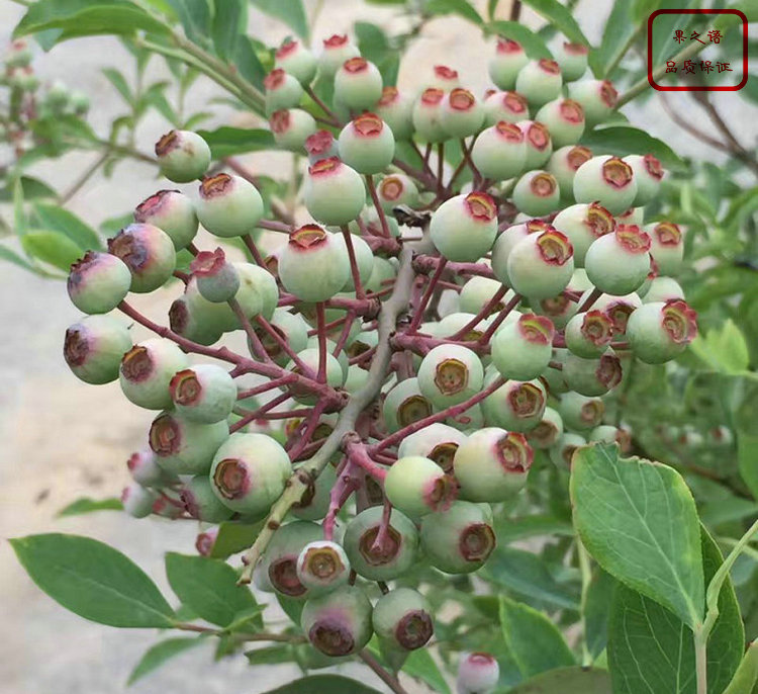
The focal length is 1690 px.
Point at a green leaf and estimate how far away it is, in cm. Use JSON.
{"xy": [641, 527], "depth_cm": 25.6}
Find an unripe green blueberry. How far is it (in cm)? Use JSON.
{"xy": [250, 472], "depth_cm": 24.5}
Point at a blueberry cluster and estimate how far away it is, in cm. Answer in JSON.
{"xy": [387, 329], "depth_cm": 27.9}
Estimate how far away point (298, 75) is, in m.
0.368
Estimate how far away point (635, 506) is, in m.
0.258
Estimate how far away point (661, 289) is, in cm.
30.2
